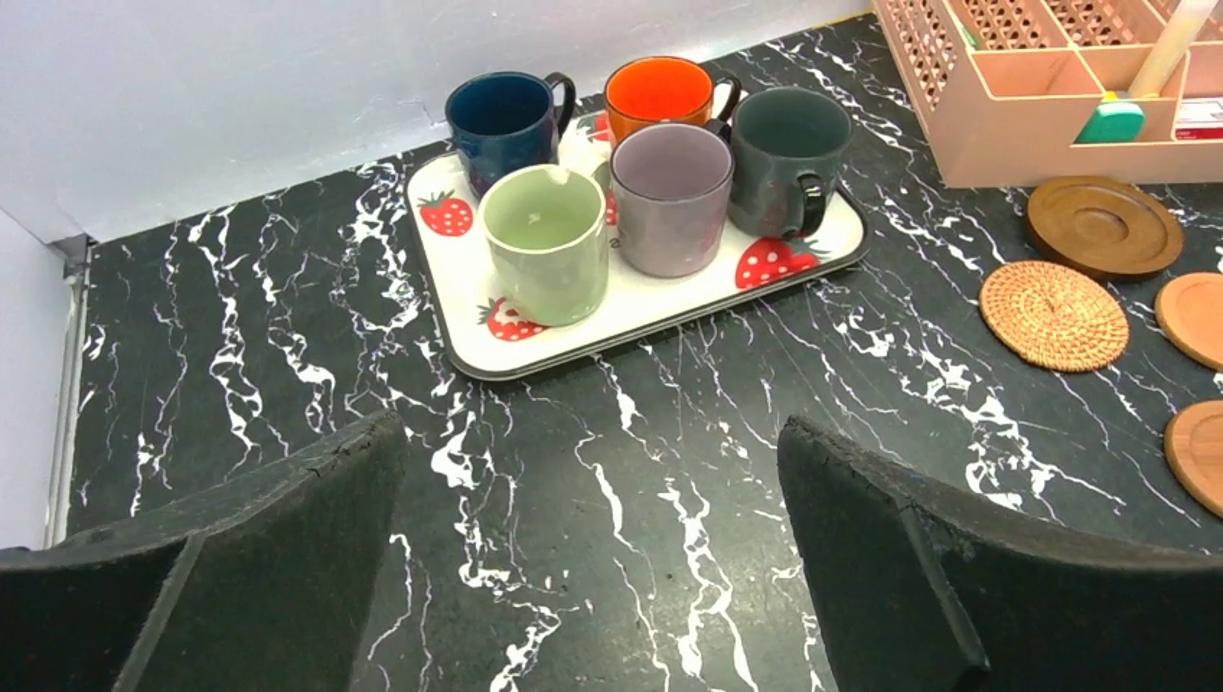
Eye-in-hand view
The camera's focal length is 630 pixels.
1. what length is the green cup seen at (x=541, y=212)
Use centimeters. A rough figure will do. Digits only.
12
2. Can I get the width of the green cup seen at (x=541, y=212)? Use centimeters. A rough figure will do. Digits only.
8
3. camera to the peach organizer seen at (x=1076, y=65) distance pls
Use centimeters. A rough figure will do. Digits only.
49
